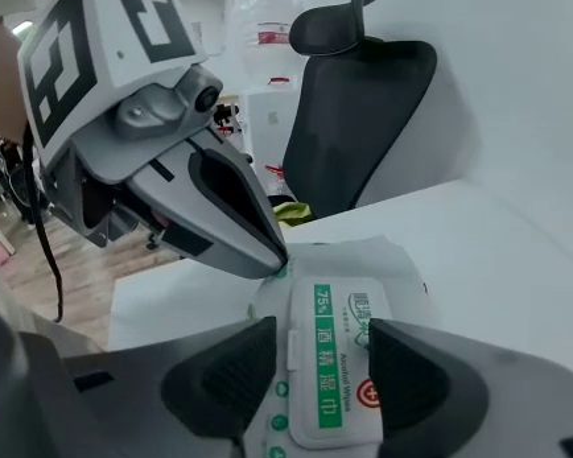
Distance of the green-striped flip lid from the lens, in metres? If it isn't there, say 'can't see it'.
0.099 m
